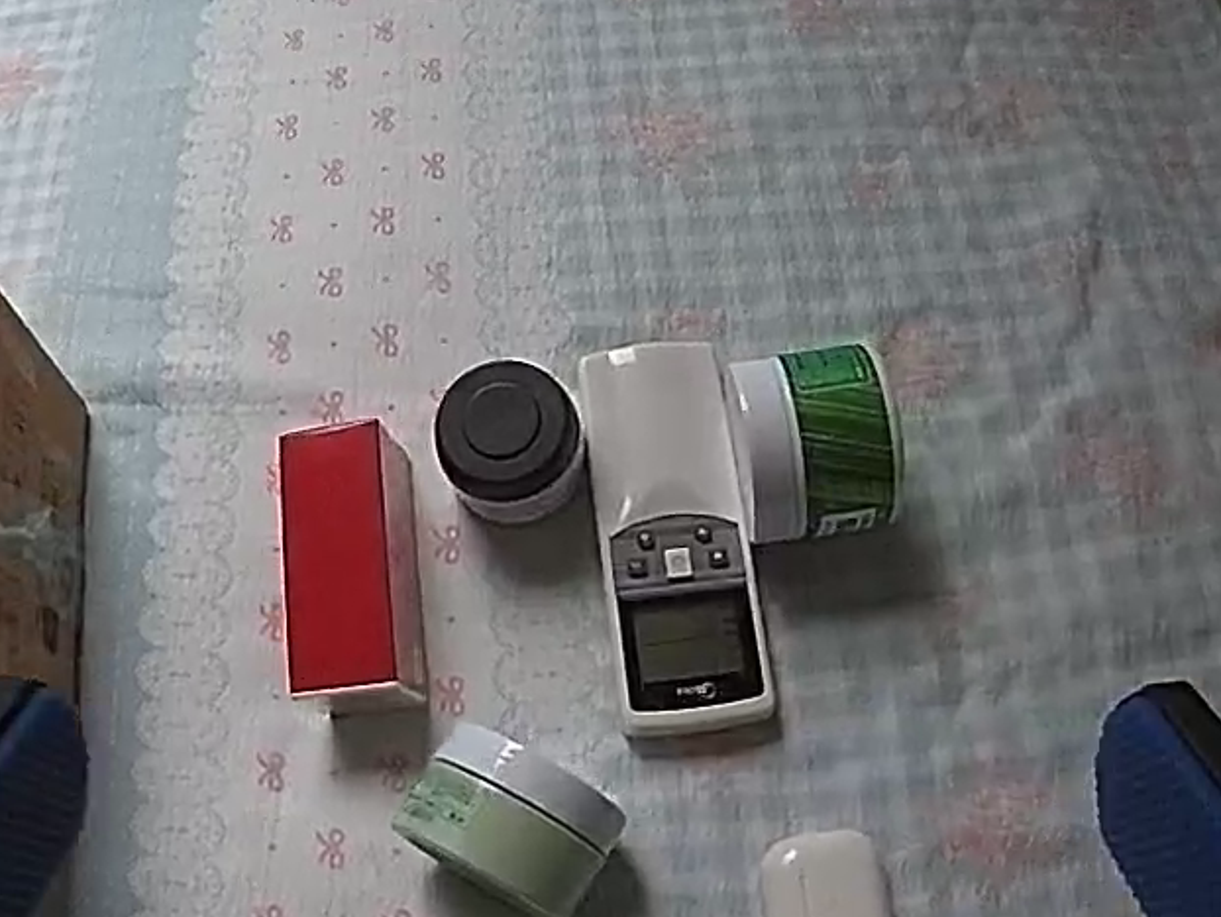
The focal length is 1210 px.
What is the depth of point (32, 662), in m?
0.399
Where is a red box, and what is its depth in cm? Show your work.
Location: (346, 493)
Edge pixels: (283, 572), (415, 563)
Apparent size = √((415 − 283)² + (572 − 563)²) = 132 px
True size ≈ 5.0 cm
Distance from the camera = focal length × true size ÷ apparent size = 1210 × 5.0 ÷ 132 = 45.8 cm
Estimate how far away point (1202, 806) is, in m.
0.087
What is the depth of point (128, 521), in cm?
48.4
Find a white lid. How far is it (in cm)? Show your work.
Location: (477, 749)
Edge pixels: (451, 734), (620, 830)
Apparent size = √((620 − 451)² + (830 − 734)²) = 194 px
True size ≈ 6.4 cm
Distance from the camera = focal length × true size ÷ apparent size = 1210 × 6.4 ÷ 194 = 39.9 cm
